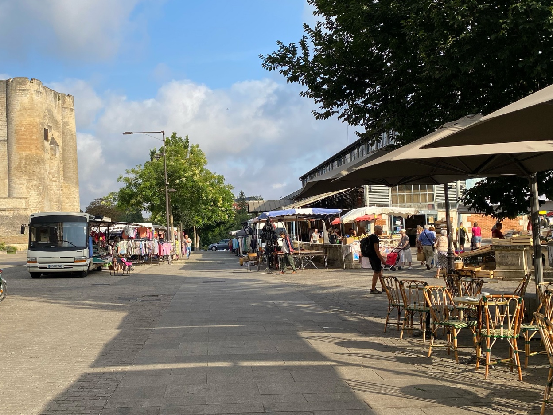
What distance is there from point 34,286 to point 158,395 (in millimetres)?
15416

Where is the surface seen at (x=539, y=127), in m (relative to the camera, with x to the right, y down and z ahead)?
(2.70, -0.82, 6.57)

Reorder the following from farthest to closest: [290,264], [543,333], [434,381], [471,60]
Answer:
1. [290,264]
2. [471,60]
3. [434,381]
4. [543,333]

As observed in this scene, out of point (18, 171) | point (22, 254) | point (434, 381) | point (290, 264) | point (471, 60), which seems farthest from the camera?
point (18, 171)

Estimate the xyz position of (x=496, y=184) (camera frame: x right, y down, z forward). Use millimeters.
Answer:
(3458, -361, 10028)

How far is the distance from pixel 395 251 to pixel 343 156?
3354cm

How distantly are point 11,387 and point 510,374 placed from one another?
5.16 meters

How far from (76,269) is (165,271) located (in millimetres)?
5277

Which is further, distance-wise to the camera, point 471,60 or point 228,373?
point 471,60

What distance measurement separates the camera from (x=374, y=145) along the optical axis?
38.7 feet

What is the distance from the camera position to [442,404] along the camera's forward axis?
5.44m

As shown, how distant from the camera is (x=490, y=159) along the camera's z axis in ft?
27.3

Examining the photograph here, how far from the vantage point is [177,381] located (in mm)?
6329

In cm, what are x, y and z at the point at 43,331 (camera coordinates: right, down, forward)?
(-386, 205, 991)

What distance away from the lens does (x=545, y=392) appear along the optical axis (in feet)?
16.3

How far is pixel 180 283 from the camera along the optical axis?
20.2 m

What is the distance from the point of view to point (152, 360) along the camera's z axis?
24.4 feet

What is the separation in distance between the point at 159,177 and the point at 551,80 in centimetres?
4336

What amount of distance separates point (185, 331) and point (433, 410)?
16.8 ft

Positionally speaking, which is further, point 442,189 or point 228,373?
point 442,189

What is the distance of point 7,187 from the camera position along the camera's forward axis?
61.7 metres

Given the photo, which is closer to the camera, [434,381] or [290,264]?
[434,381]

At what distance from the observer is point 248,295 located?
15299mm
